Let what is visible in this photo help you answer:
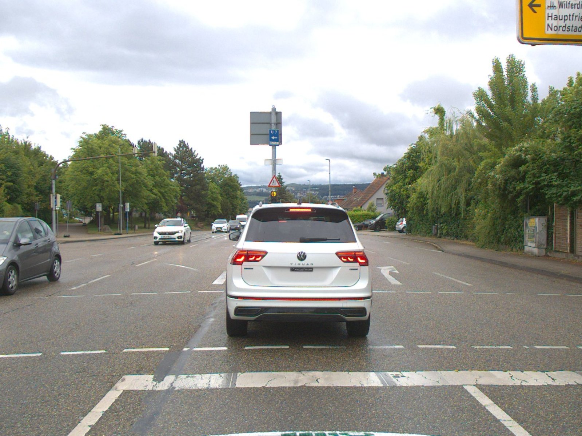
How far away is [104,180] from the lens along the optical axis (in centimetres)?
6000

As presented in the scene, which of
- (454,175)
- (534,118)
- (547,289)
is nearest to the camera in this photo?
(547,289)

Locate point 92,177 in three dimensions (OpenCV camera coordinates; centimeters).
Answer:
(-2020, -395, 6002)

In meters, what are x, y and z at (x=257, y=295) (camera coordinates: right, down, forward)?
(-0.38, 0.85, 6.69)

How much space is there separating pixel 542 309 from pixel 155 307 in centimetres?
662

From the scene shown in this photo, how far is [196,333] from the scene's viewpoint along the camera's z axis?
25.3 ft

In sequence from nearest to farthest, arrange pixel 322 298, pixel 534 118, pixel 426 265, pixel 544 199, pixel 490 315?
pixel 322 298 → pixel 490 315 → pixel 426 265 → pixel 544 199 → pixel 534 118

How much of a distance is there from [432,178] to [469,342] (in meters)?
29.8

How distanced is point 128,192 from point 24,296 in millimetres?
56328

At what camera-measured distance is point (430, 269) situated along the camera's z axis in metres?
17.2

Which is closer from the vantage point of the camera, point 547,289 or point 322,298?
point 322,298

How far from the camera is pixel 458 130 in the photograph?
3464 centimetres

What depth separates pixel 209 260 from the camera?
67.2 ft

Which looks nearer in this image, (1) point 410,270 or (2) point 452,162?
(1) point 410,270

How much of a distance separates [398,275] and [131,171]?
55661mm

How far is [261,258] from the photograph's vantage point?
6.73 meters

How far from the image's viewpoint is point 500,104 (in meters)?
24.8

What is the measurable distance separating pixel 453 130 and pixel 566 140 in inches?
633

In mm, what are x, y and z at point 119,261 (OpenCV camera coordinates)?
(-6304, 1511, 21619)

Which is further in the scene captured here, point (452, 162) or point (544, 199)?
point (452, 162)

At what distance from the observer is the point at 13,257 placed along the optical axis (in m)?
12.7

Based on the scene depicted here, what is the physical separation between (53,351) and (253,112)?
31.1m

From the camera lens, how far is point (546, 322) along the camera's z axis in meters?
8.72
